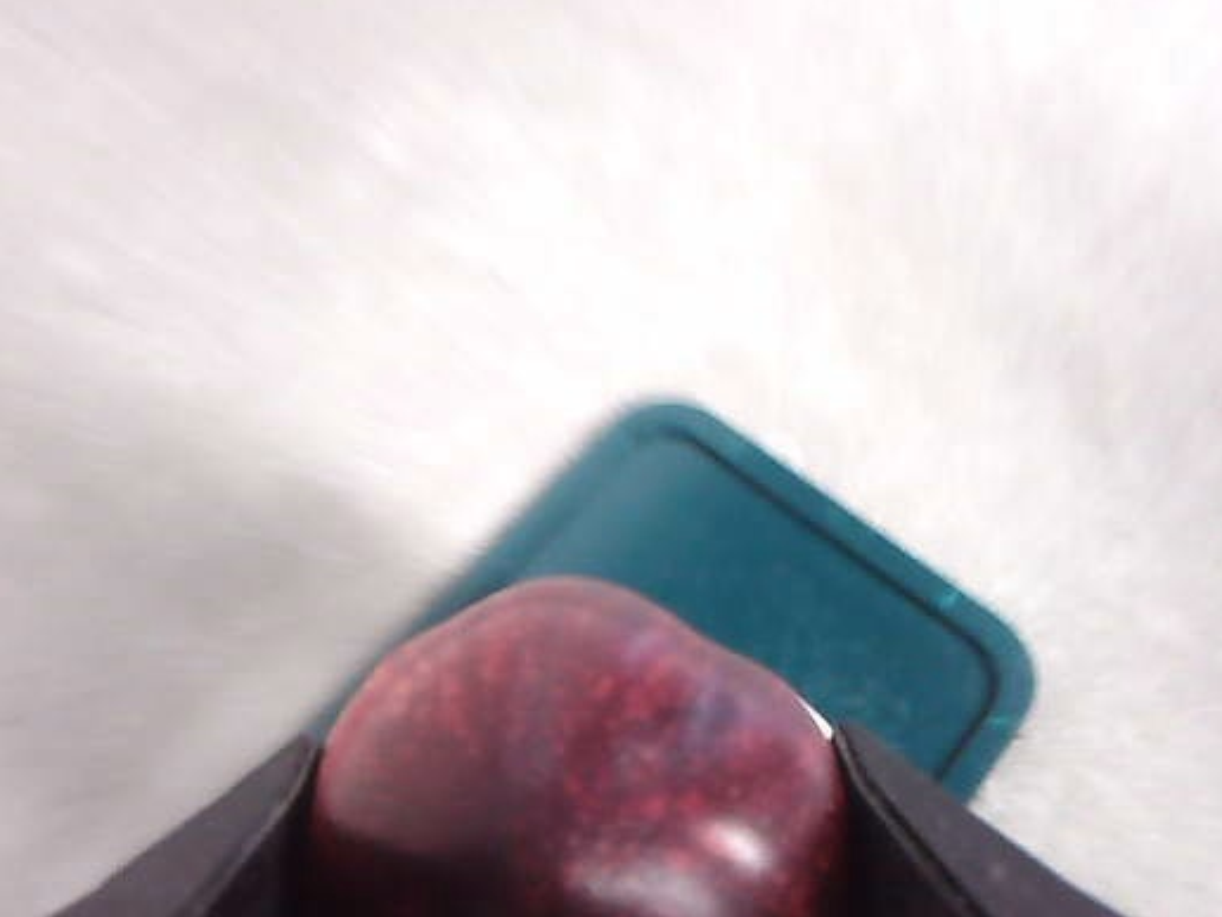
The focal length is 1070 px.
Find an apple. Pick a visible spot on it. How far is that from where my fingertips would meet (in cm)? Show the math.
Where the fingertips would meet: pixel (590, 762), depth: about 12.3 cm
Apple: pixel (576, 839), depth: about 9.6 cm
Forward = object depth - fingertip depth = 9.6 - 12.3 = -2.7 cm
Right of the fingertips: about -0.1 cm
Down from the fingertips: about 0.0 cm
Total distance = sqrt(forward^2 + right^2 + down^2) = sqrt((-2.7)^2 + (-0.1)^2 + 0.0^2) = 2.7 cm
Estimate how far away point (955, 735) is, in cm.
33.8
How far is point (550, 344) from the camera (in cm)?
40.7
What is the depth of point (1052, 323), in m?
0.42
